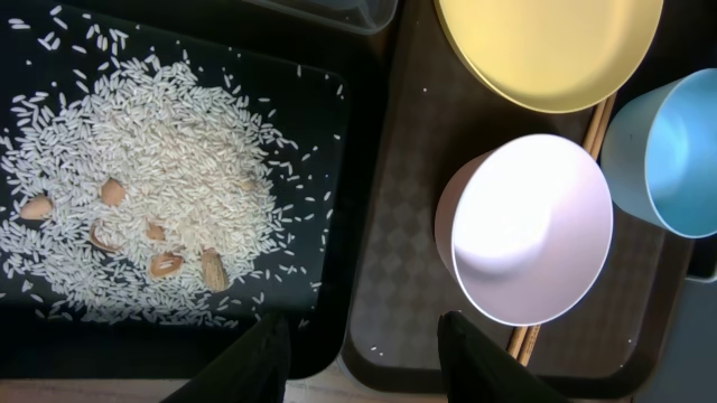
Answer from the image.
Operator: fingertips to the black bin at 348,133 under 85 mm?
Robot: no
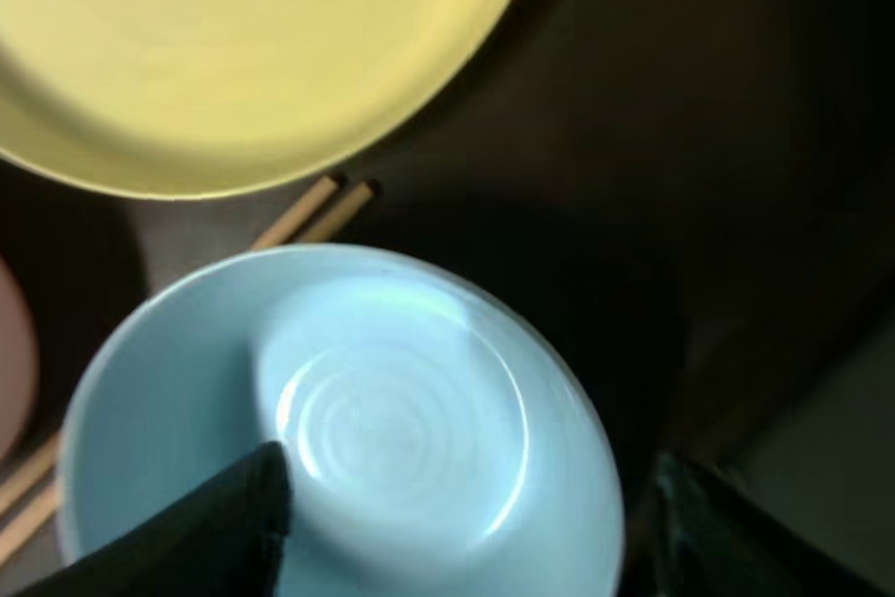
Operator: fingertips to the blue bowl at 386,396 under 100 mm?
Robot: yes
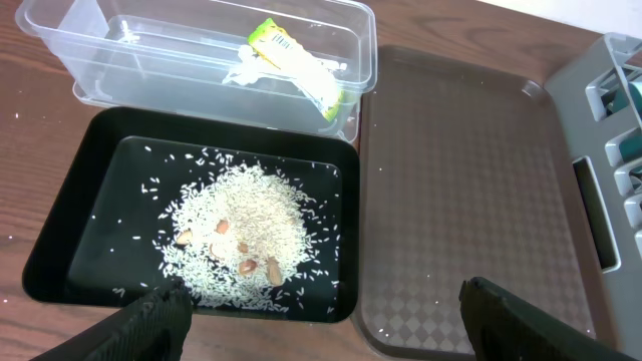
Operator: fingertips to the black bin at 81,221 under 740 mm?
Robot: yes
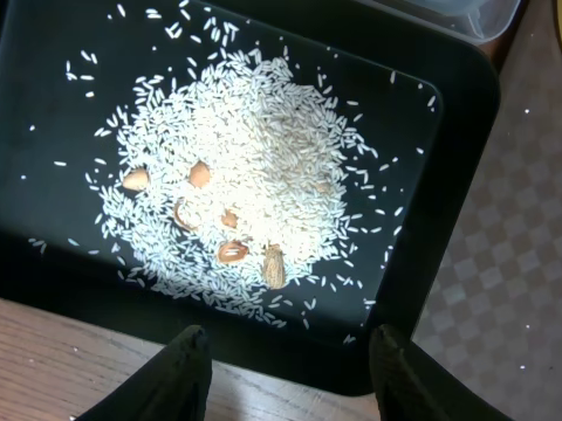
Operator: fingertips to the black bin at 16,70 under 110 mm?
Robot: no
